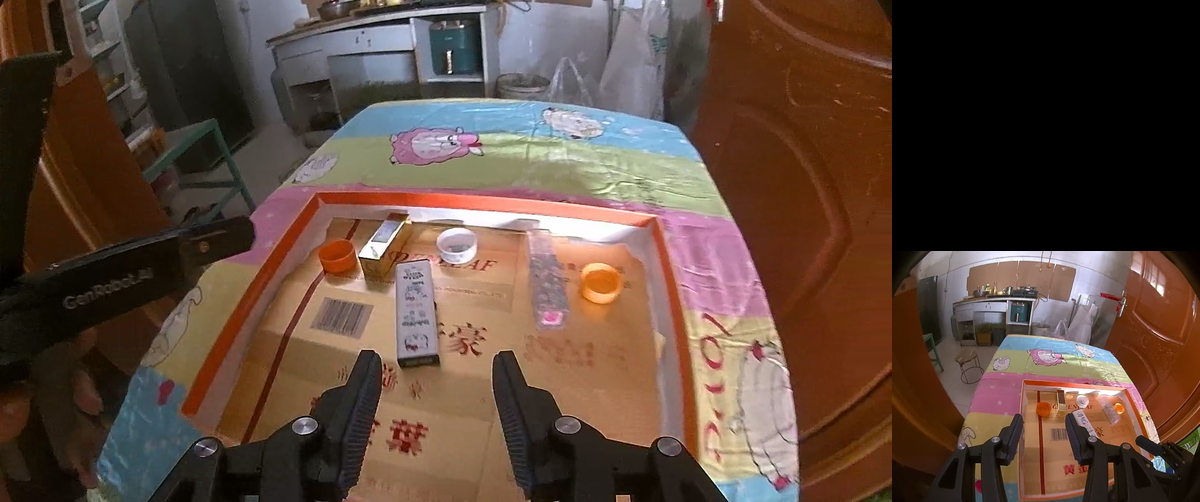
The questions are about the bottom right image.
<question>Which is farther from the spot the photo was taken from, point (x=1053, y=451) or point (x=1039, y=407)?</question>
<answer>point (x=1039, y=407)</answer>
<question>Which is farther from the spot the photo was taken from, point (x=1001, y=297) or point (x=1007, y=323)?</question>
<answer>point (x=1007, y=323)</answer>
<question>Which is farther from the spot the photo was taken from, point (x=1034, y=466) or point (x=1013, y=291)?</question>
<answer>point (x=1013, y=291)</answer>
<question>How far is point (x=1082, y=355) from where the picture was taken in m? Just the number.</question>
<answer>0.448</answer>
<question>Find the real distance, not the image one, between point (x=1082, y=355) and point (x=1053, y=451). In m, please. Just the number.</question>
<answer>0.379</answer>
